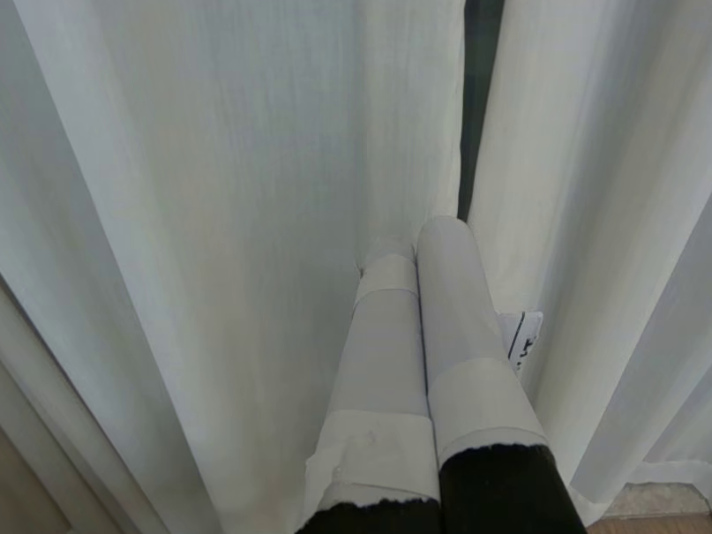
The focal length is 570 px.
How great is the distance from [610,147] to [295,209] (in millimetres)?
242

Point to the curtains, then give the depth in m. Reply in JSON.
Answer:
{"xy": [200, 187], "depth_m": 0.425}

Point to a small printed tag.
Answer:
(523, 337)

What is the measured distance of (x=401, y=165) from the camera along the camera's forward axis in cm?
41.7

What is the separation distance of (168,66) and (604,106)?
0.292 metres

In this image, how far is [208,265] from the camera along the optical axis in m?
0.461

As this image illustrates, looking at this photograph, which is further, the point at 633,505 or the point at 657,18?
the point at 633,505

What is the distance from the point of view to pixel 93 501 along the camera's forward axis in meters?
0.722

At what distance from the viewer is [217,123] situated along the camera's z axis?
407 mm

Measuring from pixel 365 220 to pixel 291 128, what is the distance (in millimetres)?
94

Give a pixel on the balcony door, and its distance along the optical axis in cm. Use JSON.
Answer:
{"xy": [483, 82], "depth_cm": 38.0}

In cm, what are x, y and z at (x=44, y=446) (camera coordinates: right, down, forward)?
(-35.3, 20.3, 64.2)

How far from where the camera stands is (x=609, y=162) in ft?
1.367

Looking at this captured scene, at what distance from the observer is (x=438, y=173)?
0.414 metres

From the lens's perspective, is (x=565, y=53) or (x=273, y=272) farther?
(x=273, y=272)

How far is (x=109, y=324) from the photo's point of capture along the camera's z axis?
1.798 ft

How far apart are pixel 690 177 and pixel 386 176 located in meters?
0.205

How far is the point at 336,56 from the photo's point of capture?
0.380 m

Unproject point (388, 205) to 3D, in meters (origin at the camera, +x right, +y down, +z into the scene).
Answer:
(0.025, -0.047, 0.441)
